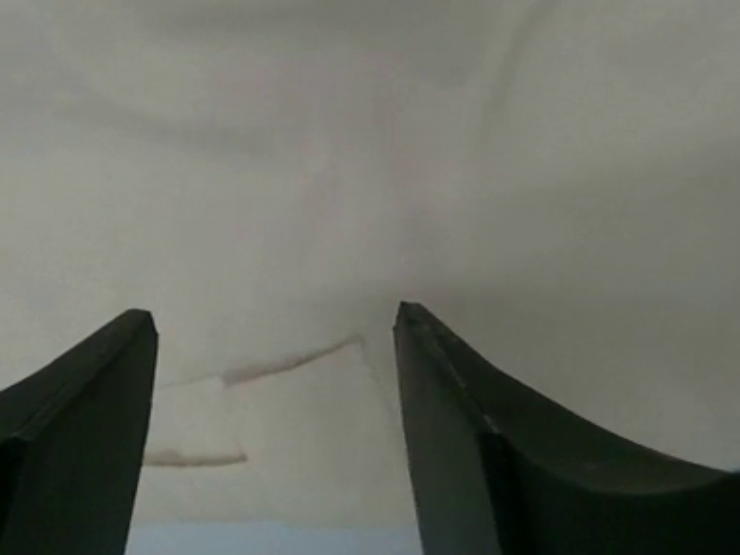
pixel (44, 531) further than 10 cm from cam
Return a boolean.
false
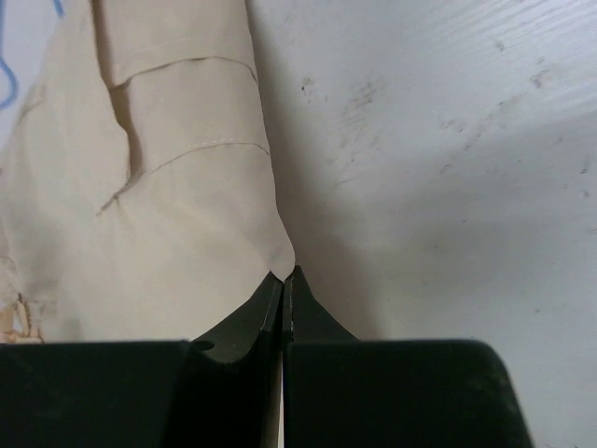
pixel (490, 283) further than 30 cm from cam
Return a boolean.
false
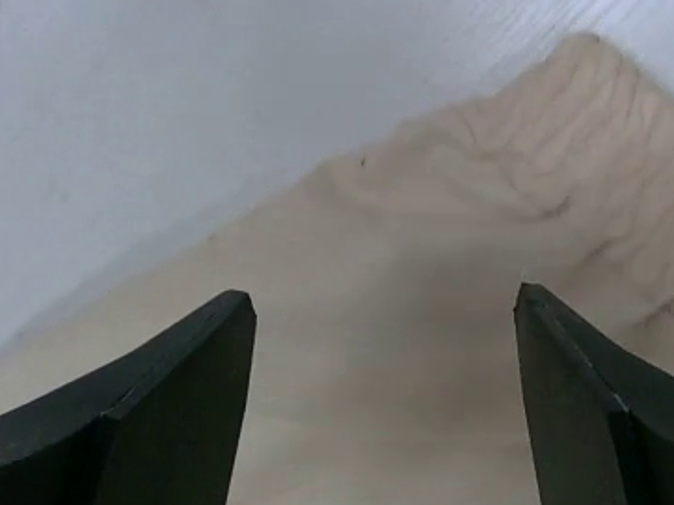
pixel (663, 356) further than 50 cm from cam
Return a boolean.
false
